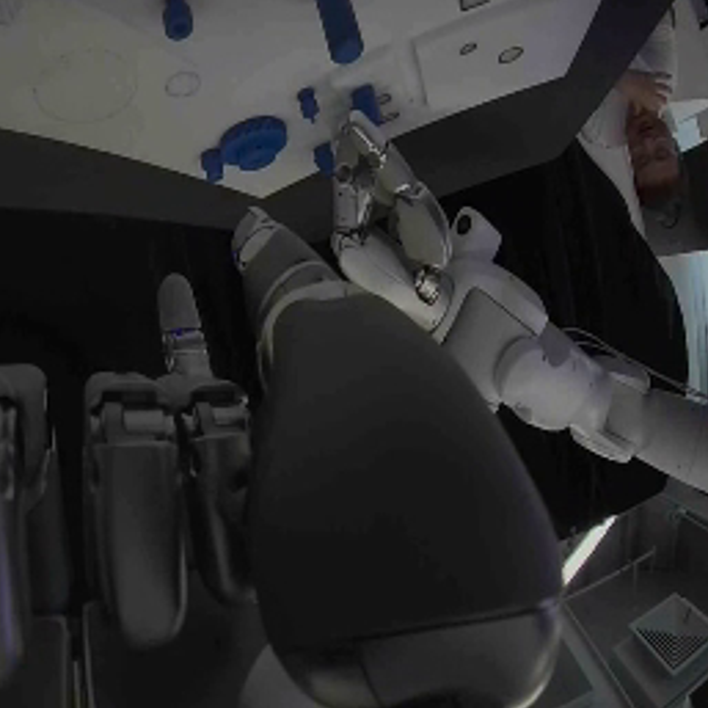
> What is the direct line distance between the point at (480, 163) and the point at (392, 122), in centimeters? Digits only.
31.8
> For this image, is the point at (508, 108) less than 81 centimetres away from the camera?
yes
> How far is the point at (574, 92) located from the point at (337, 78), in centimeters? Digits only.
33.7
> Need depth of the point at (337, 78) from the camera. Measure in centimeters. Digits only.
24.4
